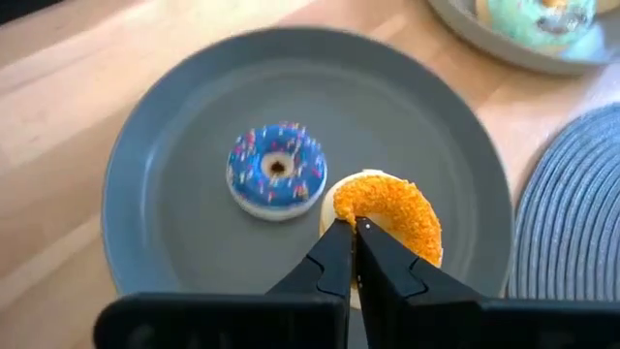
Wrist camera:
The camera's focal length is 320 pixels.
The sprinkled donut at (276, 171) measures 5 cm across.
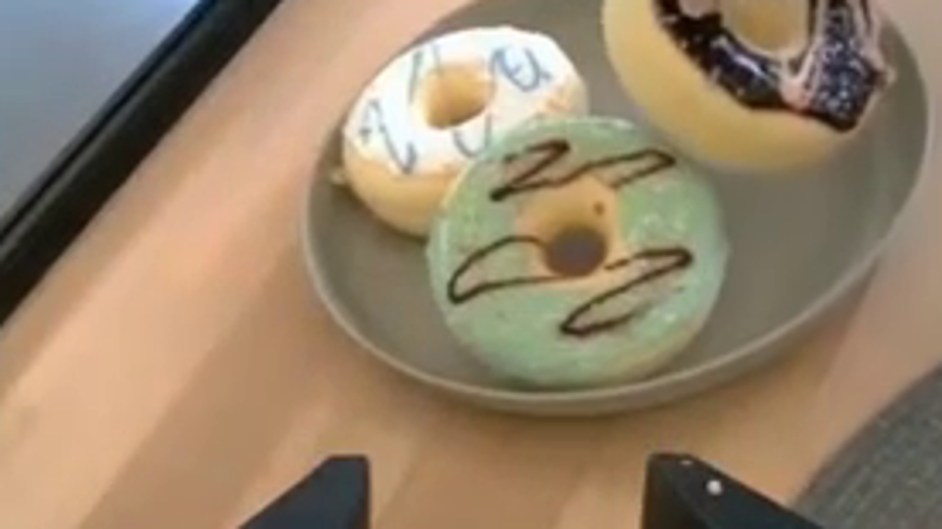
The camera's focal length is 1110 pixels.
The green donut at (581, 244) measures 8 cm across.
